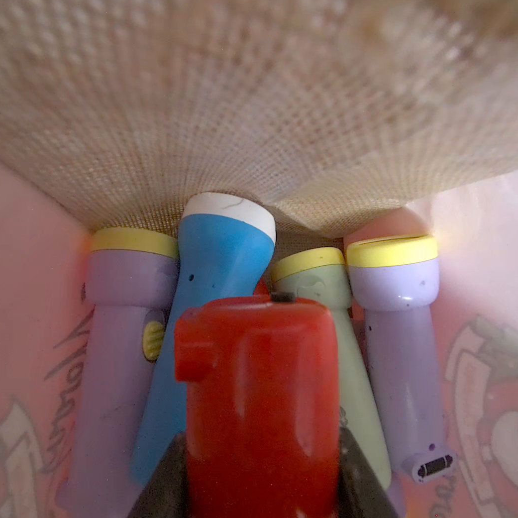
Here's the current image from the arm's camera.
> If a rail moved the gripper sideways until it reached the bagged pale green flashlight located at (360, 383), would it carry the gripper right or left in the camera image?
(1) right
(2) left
1
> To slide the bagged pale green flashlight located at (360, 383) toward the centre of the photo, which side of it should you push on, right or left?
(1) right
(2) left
1
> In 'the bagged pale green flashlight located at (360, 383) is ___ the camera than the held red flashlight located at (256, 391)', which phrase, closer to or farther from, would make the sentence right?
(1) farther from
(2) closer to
1
